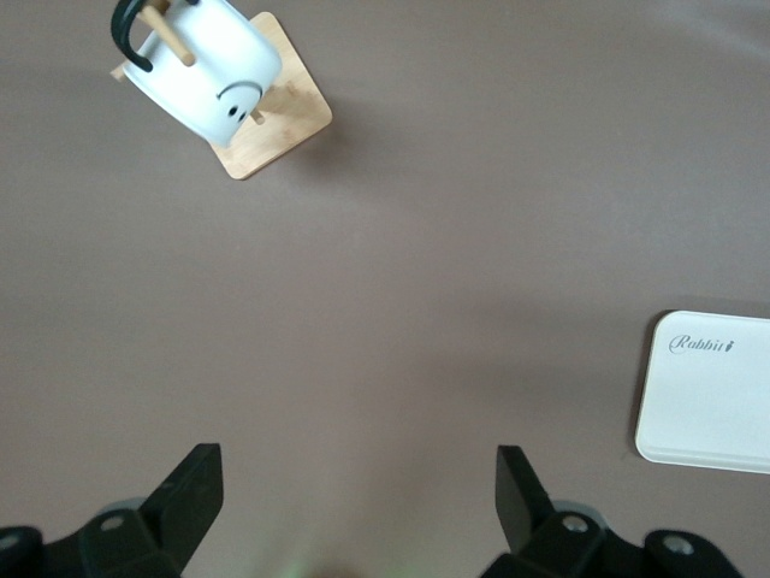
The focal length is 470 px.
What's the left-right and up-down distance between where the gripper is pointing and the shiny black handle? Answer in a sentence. Aiming the tool tip at the shiny black handle without moving forward requires 16 cm to the left and 23 cm up.
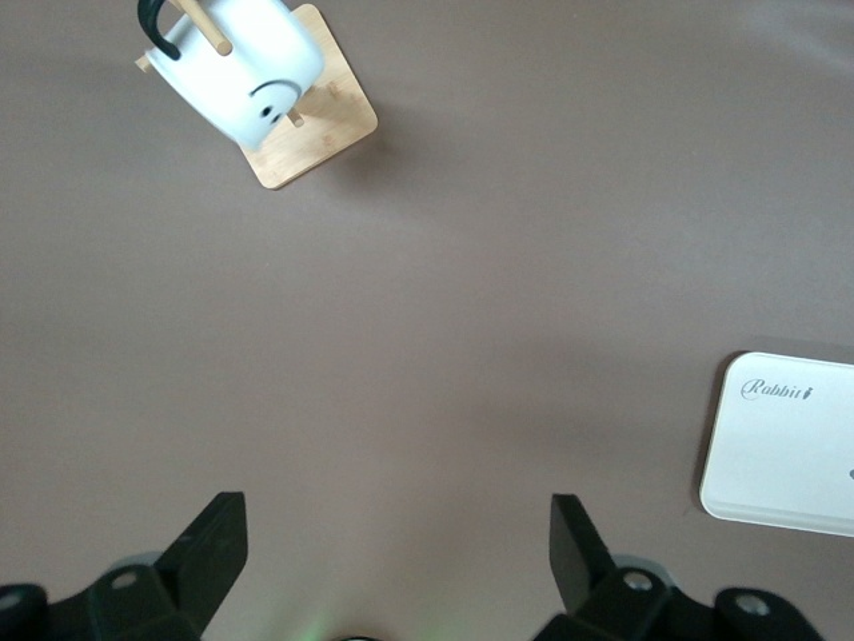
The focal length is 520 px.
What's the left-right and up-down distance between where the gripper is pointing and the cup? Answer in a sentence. Aiming the tool tip at the cup without moving forward requires 11 cm to the left and 20 cm up.
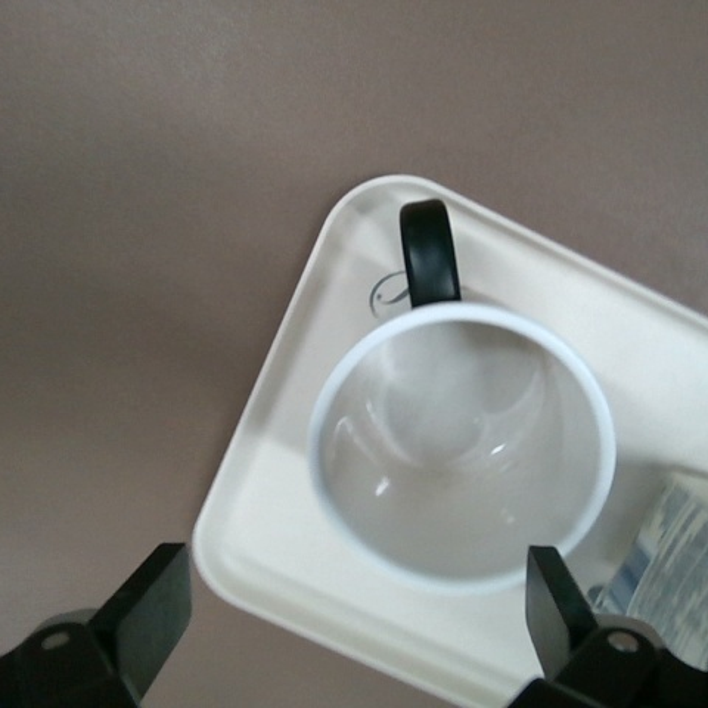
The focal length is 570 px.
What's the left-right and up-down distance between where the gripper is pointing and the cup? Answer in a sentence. Aiming the tool tip at the cup without moving forward requires 4 cm to the right and 2 cm up.
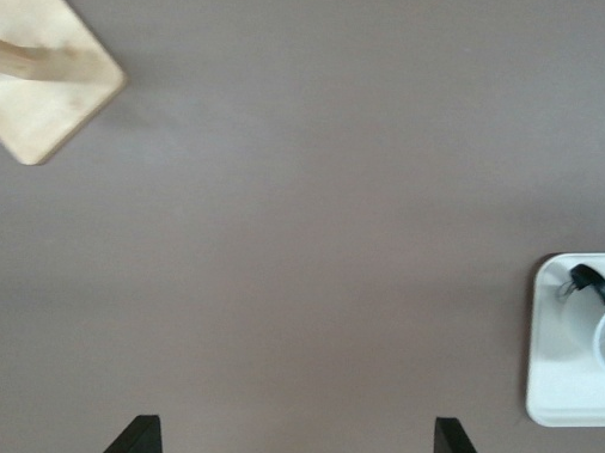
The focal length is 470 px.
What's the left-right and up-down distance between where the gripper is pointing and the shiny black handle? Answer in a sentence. Aiming the tool tip at the shiny black handle without moving forward requires 28 cm to the right and 2 cm up.
